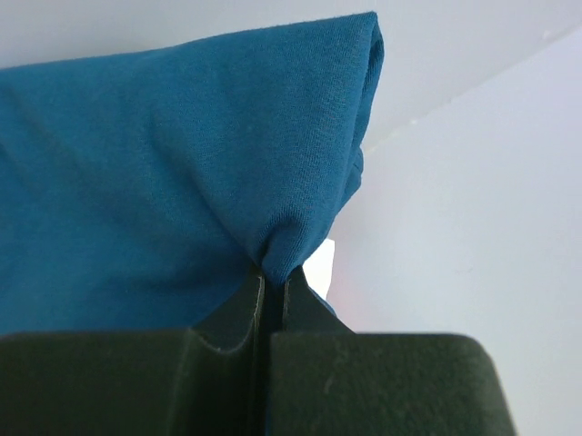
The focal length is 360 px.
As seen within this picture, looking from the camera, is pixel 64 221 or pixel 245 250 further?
pixel 64 221

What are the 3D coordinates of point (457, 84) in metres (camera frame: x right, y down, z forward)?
(0.150, -0.123, 0.323)

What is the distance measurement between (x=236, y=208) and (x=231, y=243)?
0.73 inches

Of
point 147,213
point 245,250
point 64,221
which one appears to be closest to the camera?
point 245,250

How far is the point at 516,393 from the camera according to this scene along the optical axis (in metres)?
0.309

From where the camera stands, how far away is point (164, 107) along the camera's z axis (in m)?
0.140

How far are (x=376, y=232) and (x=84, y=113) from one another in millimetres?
331

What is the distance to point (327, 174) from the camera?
11.4cm

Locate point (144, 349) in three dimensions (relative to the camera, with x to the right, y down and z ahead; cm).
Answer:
(-1.4, 1.2, 3.3)

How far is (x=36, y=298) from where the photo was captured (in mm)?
169

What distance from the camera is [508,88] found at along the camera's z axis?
31.0cm

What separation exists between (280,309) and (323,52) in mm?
84

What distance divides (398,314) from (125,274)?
1.060 ft

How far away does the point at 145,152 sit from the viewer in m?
0.145

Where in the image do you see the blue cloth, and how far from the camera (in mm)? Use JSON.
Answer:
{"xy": [182, 154], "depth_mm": 136}

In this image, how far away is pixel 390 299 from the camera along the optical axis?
0.408 metres

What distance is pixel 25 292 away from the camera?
172 mm

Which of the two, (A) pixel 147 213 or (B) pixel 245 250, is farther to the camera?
(A) pixel 147 213
